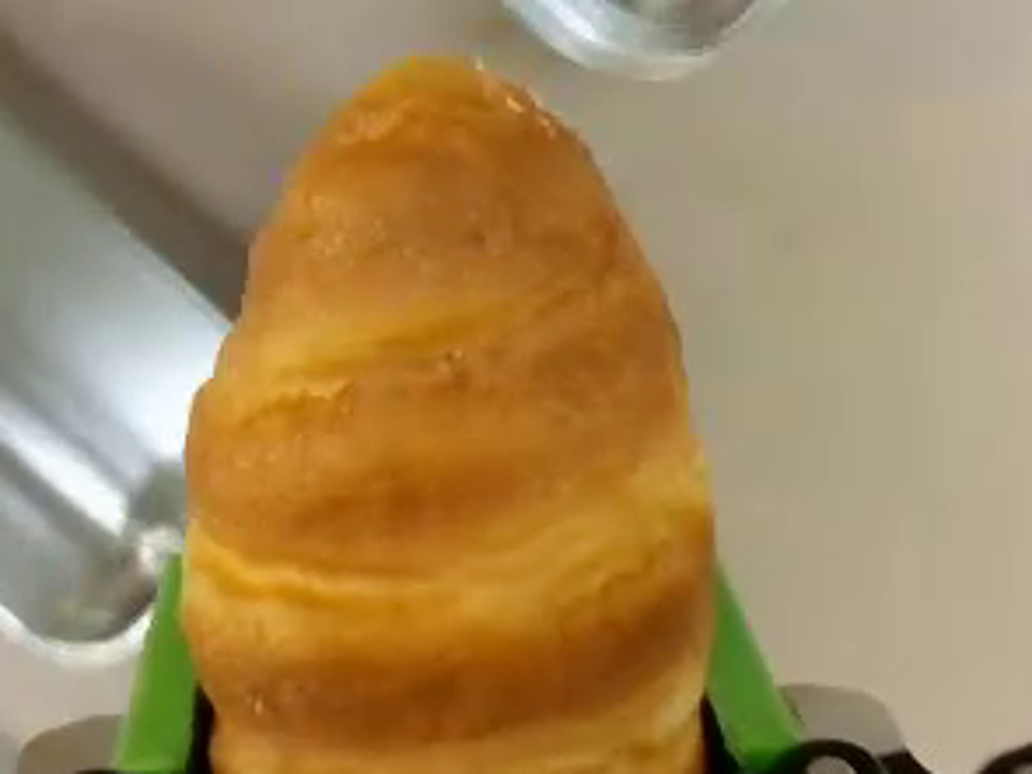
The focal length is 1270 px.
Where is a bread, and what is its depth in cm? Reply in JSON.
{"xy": [449, 492], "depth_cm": 10.3}
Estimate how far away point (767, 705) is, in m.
0.111
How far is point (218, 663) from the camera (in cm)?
11.1
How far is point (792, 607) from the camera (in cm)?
35.3
